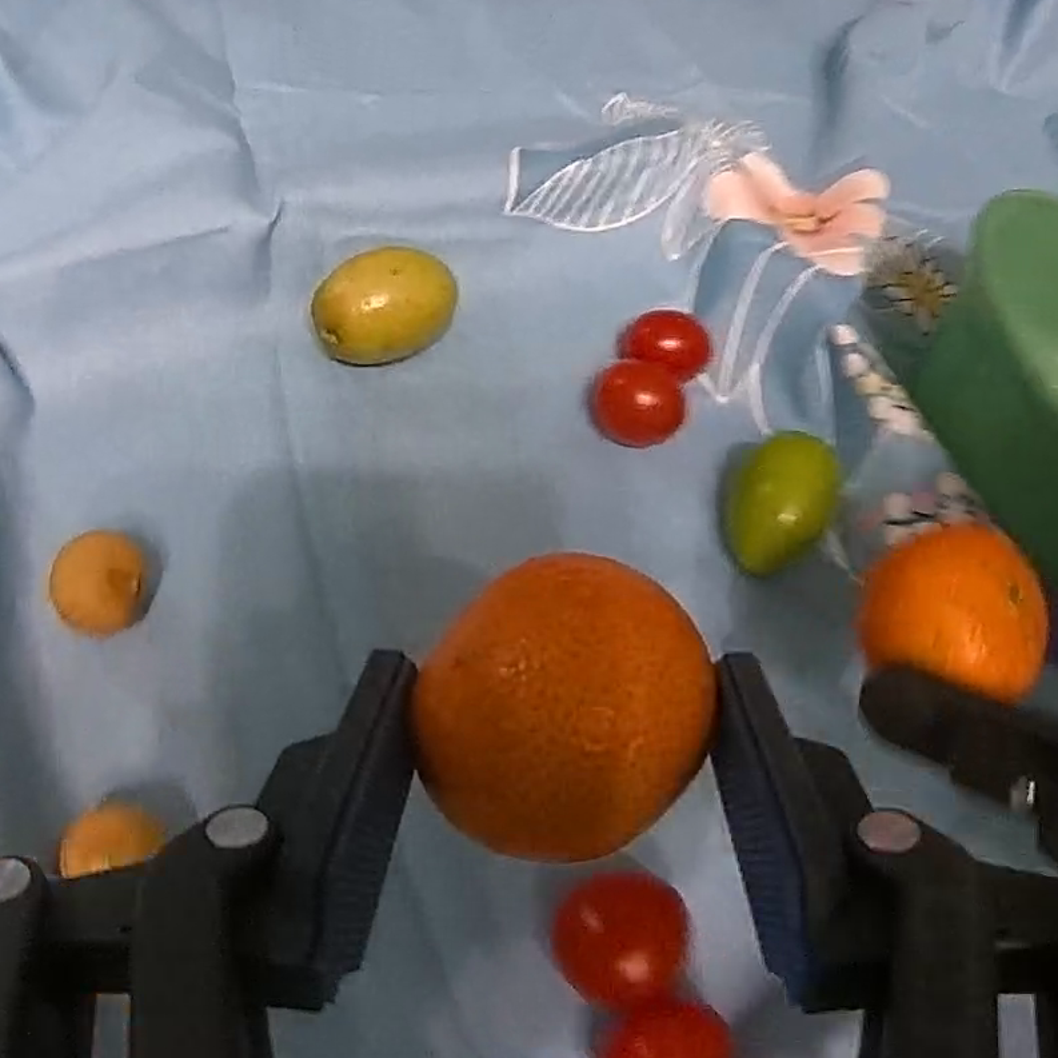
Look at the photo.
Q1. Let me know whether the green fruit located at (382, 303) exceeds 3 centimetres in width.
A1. Yes

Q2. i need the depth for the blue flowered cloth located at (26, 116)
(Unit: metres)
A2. 0.262 metres

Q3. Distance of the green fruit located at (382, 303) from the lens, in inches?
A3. 9.2 inches

